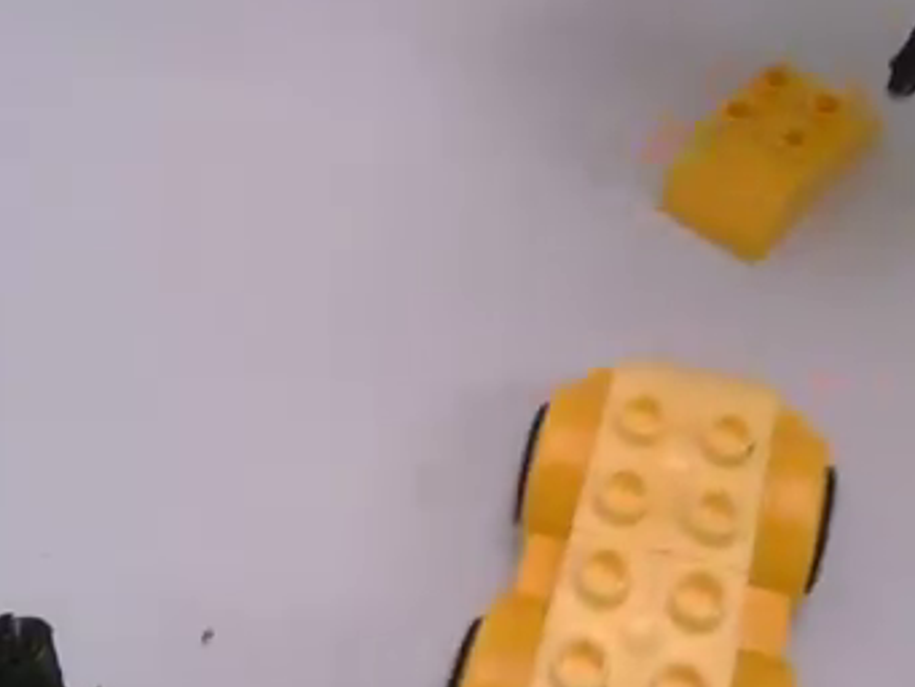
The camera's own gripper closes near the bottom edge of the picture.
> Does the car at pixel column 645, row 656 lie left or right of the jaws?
right
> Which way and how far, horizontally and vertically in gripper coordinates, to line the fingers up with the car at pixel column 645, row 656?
right: 0.012 m, down: 0.053 m
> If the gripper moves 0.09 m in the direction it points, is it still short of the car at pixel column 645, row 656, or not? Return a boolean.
false
